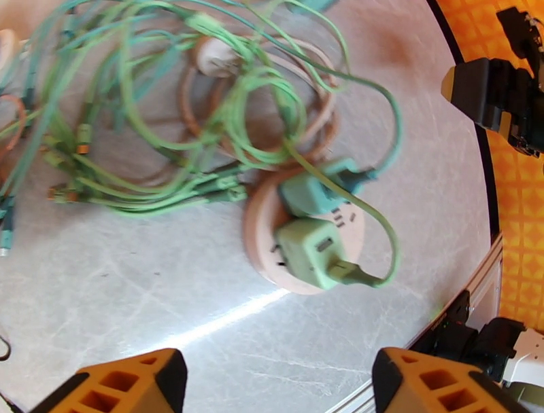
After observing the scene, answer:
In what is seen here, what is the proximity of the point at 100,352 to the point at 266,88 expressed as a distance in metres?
0.250

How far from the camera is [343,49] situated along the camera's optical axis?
24.1 centimetres

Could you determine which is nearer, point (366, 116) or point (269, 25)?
point (269, 25)

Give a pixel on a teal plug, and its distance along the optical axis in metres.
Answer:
[315,193], 0.169 metres

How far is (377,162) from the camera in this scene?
27.2 centimetres

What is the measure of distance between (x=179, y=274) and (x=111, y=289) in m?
0.053

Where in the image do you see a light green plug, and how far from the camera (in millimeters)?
(307, 248), 169 millimeters

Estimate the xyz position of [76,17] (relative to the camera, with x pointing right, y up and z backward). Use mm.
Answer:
(-161, 166, -140)

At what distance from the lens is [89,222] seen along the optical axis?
6.58 inches

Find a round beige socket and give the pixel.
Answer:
(262, 234)

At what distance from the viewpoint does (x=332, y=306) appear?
0.260 meters

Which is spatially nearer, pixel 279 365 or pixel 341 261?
pixel 341 261

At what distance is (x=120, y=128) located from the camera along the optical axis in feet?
0.567

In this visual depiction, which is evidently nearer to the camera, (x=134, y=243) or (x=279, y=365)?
(x=134, y=243)

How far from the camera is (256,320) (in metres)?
0.227

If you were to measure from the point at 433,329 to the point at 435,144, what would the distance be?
262mm

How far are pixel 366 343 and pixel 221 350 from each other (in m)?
0.168

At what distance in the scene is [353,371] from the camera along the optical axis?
0.922 ft

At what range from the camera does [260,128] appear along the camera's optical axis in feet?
0.711

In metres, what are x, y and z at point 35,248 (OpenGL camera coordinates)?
(-0.170, -0.021, -0.149)
